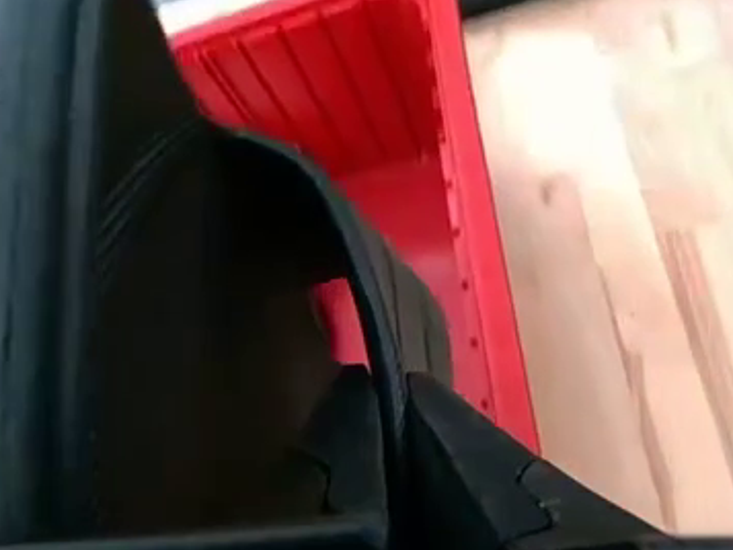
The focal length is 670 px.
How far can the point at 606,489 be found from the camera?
47.1 cm

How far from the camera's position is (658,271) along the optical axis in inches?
20.65

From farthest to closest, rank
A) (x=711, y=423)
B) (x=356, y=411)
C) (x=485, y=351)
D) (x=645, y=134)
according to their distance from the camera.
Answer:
(x=645, y=134) → (x=711, y=423) → (x=485, y=351) → (x=356, y=411)

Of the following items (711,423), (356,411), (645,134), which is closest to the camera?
(356,411)

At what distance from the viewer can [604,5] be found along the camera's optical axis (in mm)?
646

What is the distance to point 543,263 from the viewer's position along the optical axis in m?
0.556

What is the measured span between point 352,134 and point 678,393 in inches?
13.04

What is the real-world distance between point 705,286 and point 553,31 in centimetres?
29.2

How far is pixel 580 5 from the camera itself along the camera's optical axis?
654 millimetres

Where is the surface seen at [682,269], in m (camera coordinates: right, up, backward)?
(0.242, 0.004, -0.519)

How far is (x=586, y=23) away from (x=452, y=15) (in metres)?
0.283

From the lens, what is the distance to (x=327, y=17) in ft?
1.556

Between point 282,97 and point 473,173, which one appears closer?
point 473,173

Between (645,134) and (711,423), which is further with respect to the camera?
(645,134)

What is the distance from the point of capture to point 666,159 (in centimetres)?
56.2

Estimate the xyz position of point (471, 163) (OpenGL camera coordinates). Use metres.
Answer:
(0.058, 0.062, -0.374)

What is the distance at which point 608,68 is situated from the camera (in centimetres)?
61.5

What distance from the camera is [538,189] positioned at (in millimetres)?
586

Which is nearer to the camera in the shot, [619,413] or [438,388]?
[438,388]

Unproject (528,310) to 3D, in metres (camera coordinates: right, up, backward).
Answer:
(0.130, -0.029, -0.543)

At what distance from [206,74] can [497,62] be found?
294 mm

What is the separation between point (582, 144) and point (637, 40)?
120mm

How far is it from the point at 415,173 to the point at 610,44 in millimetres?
218
